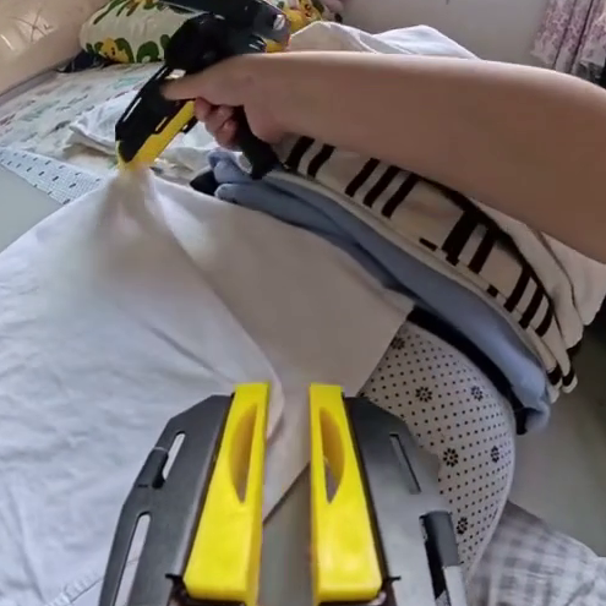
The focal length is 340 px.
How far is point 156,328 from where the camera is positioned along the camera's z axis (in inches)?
10.60

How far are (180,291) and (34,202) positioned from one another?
0.381 meters

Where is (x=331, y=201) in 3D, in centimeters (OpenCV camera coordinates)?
(2.7, -9.9, 33.2)

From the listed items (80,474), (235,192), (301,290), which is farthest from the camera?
(235,192)

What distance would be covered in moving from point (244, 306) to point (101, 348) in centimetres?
12.6

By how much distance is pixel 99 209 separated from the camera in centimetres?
38.8

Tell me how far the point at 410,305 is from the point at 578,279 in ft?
0.589

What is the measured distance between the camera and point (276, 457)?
0.667 ft

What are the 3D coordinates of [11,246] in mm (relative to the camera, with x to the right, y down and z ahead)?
(-381, -97, 359)

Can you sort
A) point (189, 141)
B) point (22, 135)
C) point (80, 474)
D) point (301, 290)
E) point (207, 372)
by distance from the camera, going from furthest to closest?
point (22, 135)
point (189, 141)
point (301, 290)
point (207, 372)
point (80, 474)

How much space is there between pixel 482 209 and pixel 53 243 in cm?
46.1

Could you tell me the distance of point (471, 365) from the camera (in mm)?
268

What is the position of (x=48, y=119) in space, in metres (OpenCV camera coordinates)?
(-0.770, -0.628, 0.838)

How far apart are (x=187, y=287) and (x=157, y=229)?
0.106m

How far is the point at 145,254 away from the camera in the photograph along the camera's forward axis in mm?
333

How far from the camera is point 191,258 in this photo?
0.328 m

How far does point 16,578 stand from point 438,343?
351 mm

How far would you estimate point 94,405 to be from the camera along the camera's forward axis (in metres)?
0.216

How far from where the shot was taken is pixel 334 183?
32.7 centimetres

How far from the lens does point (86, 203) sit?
399mm

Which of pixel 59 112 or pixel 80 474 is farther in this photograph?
pixel 59 112

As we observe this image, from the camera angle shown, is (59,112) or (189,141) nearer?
(189,141)

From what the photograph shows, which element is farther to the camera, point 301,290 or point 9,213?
point 9,213
